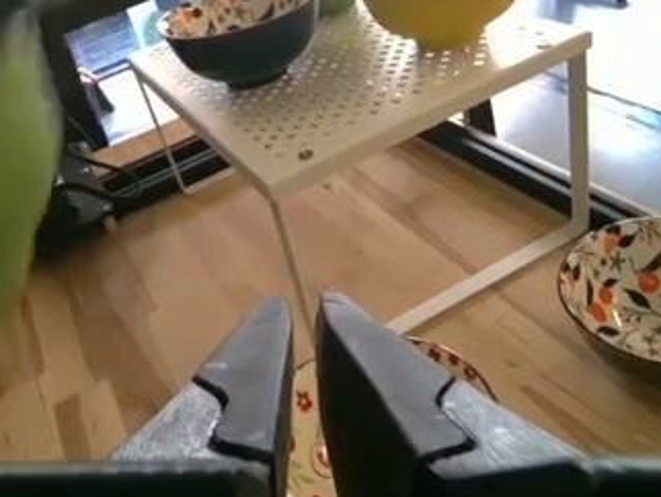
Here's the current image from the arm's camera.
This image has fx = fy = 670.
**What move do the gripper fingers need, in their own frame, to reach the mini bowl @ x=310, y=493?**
2.6 cm right, 21.9 cm down, 18.9 cm forward

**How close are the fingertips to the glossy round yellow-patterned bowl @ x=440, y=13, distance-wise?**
34.8 cm

